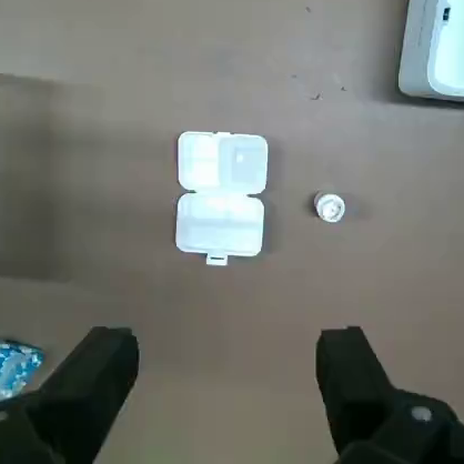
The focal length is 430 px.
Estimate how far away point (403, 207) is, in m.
0.557
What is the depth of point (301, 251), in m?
0.572
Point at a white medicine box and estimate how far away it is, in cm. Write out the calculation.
Position in the image: (221, 164)
Endpoints: (220, 265), (223, 134)
Span in pixels = √((223 - 220)² + (265 - 134)²) = 131 px
True span ≈ 16.2 cm
Distance = focal length · true span / span in pixels = 430 · 16.2 / 131 = 53.2 cm
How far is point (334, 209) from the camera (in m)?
0.510
